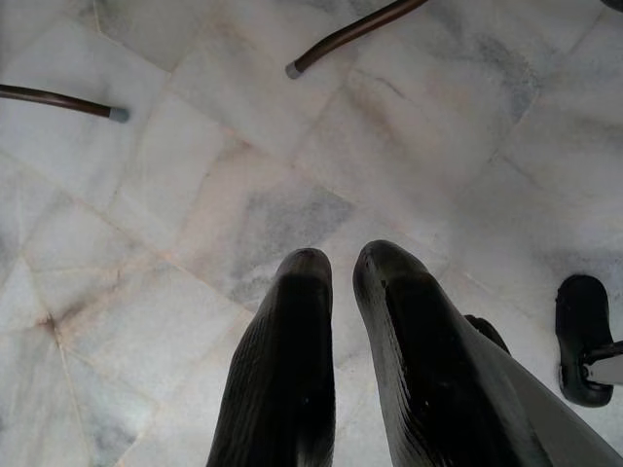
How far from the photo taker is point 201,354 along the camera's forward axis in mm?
700

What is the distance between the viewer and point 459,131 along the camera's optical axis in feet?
2.175

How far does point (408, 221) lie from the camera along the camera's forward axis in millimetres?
665

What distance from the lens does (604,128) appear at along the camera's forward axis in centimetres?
63.5

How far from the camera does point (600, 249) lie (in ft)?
2.043

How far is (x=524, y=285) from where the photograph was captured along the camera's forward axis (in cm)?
63.5

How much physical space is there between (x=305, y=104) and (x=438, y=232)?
1.050 ft

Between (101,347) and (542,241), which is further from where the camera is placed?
(101,347)

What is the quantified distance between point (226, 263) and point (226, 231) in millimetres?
57

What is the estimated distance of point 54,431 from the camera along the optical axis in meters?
0.732

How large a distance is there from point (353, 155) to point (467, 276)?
0.278 metres

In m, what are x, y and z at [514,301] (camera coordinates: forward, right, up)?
(0.636, 0.320, -0.106)

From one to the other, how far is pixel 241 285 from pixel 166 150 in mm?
288

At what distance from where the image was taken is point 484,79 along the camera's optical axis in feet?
2.174

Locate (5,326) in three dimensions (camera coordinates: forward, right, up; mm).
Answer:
(754, -596, -174)

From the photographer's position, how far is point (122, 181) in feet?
2.421

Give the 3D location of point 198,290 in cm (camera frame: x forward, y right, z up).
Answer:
(70.5, -21.0, -9.8)

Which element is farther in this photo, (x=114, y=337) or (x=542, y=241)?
(x=114, y=337)

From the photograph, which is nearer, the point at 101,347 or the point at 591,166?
the point at 591,166

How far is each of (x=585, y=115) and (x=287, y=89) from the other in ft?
1.634

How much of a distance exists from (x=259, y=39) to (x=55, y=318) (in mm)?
646
